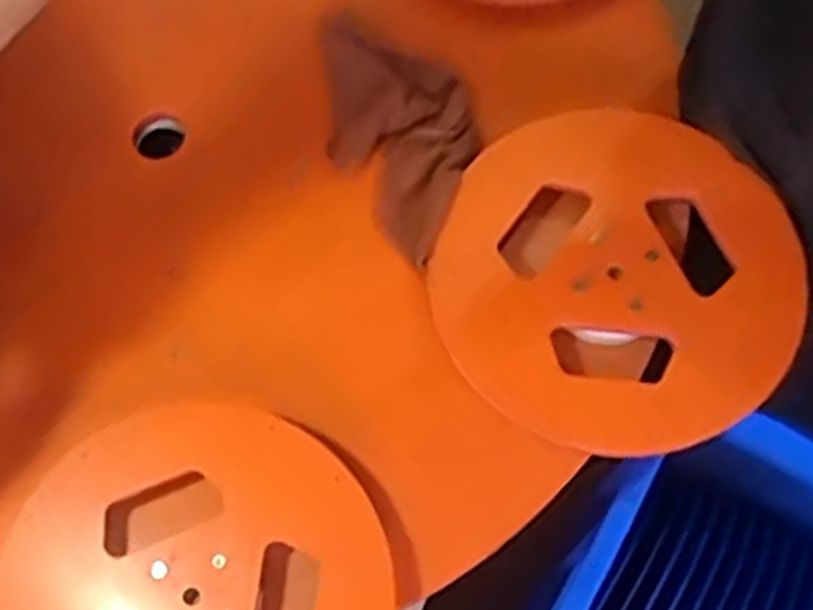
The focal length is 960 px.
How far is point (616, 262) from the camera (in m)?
0.714
